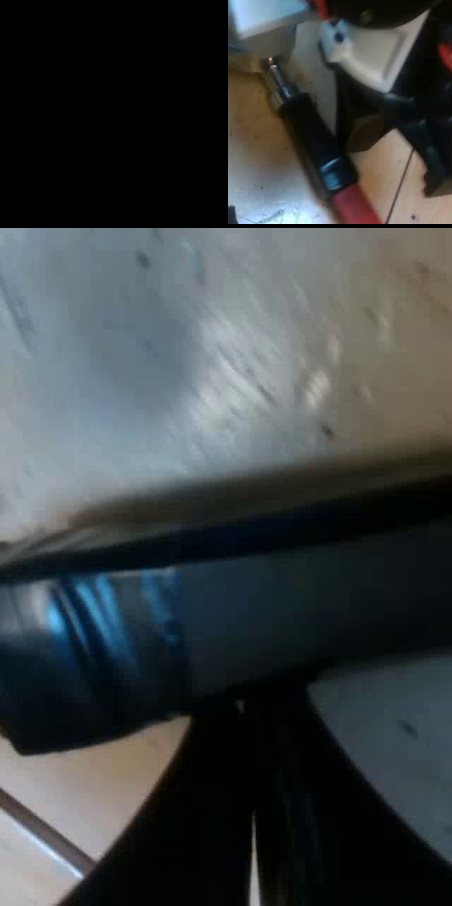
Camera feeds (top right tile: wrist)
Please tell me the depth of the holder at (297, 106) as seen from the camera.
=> 11.3 in
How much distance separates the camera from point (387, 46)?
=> 7.4 in
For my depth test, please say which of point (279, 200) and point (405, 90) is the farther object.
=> Point (279, 200)
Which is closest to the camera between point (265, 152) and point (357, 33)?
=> Point (357, 33)
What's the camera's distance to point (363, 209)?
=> 10.7 in
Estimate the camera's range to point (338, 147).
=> 11.2 in
